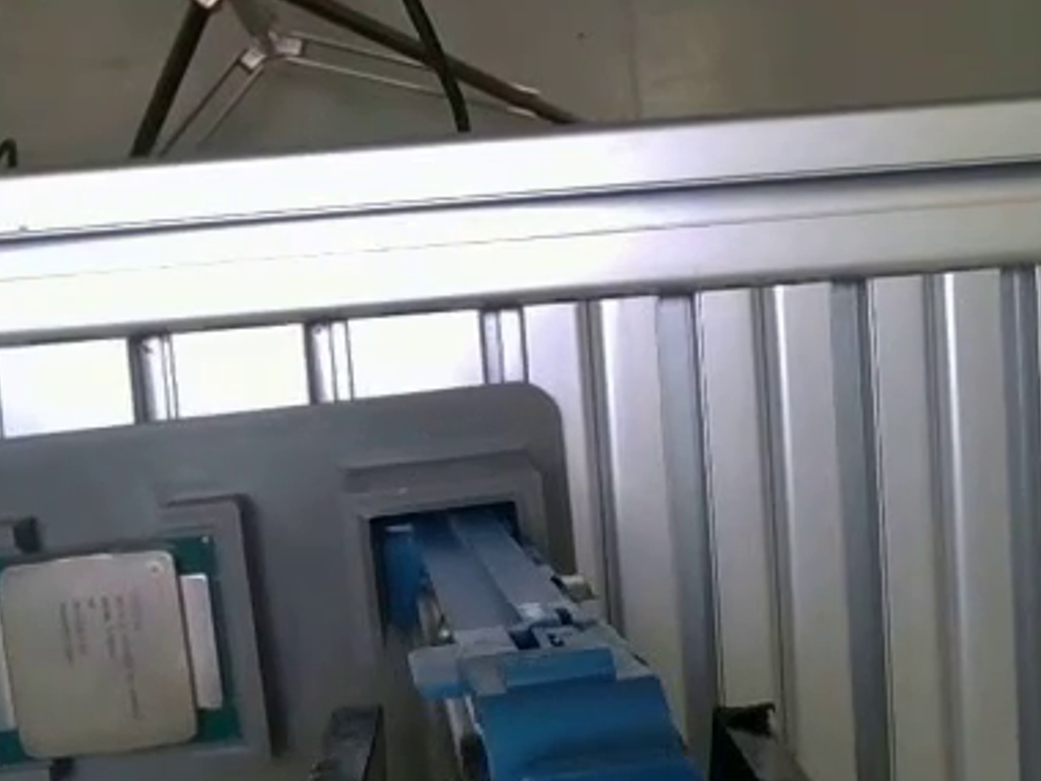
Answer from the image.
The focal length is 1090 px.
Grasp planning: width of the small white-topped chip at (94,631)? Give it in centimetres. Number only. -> 4
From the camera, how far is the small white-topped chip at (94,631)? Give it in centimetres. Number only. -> 23
